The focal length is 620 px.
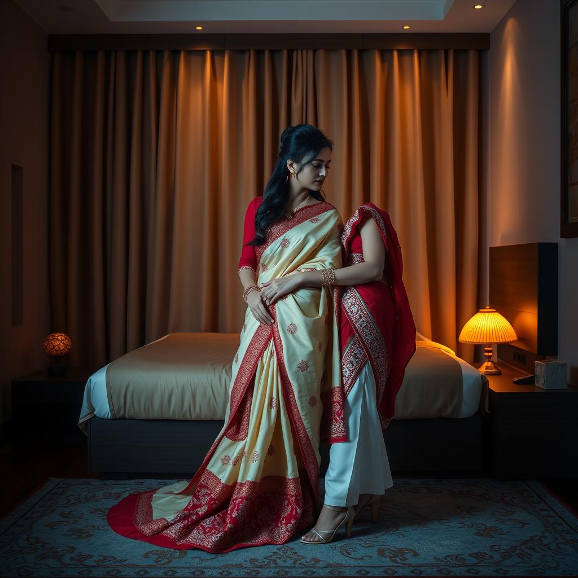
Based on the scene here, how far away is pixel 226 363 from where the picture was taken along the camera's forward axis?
294cm

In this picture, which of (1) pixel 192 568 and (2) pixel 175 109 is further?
(2) pixel 175 109

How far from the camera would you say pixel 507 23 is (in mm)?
3875

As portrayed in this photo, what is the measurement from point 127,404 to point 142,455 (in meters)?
0.24

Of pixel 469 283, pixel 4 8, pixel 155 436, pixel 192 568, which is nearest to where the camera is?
pixel 192 568

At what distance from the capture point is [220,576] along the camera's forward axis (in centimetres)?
196

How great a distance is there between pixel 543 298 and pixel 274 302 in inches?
64.4

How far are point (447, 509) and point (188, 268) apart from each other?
254 cm

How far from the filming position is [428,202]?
14.3 feet

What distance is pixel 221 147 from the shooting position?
440cm

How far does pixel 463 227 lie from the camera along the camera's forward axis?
4352mm

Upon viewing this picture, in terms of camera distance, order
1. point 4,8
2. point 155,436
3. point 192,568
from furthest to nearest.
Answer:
1. point 4,8
2. point 155,436
3. point 192,568

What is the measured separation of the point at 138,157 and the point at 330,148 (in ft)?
7.88

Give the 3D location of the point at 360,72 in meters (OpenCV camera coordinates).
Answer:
(0.50, -1.51, 4.35)

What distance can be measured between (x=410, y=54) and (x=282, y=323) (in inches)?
114

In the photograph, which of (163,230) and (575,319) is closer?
(575,319)

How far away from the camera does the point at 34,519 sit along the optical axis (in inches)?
94.0

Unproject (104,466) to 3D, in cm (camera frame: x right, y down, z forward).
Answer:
(-84, 81, 284)

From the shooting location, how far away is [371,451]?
2156mm

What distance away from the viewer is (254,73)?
170 inches

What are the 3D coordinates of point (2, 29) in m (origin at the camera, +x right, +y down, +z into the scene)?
(-1.65, -1.50, 3.61)

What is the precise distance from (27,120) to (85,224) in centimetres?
80

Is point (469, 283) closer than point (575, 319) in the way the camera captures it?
No
